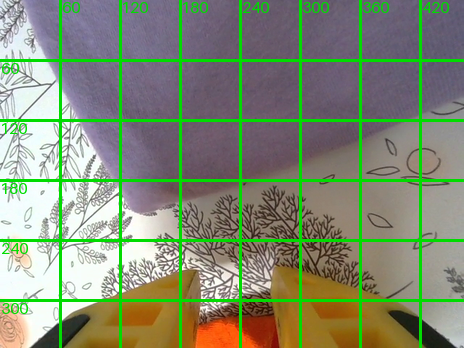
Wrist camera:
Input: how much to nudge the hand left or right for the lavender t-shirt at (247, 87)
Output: 2 millimeters to the right
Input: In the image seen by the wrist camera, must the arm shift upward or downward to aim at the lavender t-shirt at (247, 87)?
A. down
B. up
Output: B. up
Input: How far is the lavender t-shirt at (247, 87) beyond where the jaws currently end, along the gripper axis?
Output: 5 millimeters
